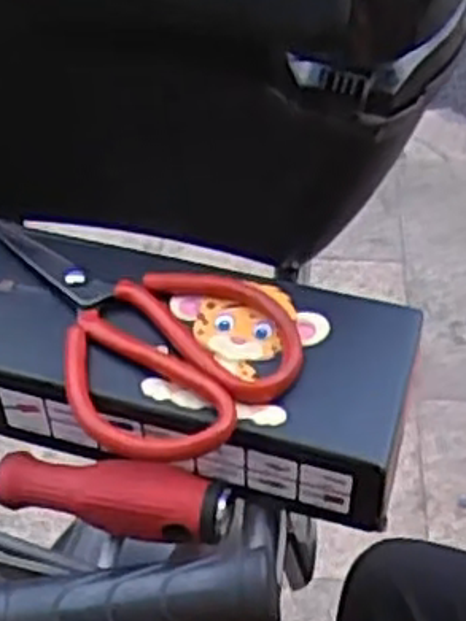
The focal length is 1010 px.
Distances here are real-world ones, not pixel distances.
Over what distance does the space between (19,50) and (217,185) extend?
4.80 inches

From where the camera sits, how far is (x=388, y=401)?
45.3 centimetres

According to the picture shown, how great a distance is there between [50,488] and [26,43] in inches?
8.49

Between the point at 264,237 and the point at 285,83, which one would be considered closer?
the point at 285,83

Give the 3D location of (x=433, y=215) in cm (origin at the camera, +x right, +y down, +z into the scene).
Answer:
(32.7, -15.6, 165.1)

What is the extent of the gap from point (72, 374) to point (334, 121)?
0.17 metres

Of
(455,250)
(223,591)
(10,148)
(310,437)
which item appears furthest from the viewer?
(455,250)

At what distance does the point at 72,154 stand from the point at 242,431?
190 mm

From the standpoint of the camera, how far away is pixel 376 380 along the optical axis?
1.514 ft

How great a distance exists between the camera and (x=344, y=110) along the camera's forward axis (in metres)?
0.46

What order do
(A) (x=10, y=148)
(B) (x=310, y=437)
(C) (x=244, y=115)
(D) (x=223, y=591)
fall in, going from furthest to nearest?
1. (A) (x=10, y=148)
2. (C) (x=244, y=115)
3. (B) (x=310, y=437)
4. (D) (x=223, y=591)

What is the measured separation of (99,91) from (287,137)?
0.323 ft

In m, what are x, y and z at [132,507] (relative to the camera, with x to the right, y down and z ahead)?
(-0.045, 0.089, 0.460)

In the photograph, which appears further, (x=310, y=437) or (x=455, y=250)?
(x=455, y=250)

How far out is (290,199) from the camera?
1.729ft

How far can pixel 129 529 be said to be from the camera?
1.531 feet

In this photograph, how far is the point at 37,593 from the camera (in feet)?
1.34

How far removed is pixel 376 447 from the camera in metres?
0.43

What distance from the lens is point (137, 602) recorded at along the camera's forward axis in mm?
401

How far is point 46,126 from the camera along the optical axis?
526 mm

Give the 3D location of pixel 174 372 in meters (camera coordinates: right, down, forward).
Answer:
(-0.027, 0.028, 0.456)

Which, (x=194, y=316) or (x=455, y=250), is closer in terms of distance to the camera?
(x=194, y=316)

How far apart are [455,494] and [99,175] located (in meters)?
0.87
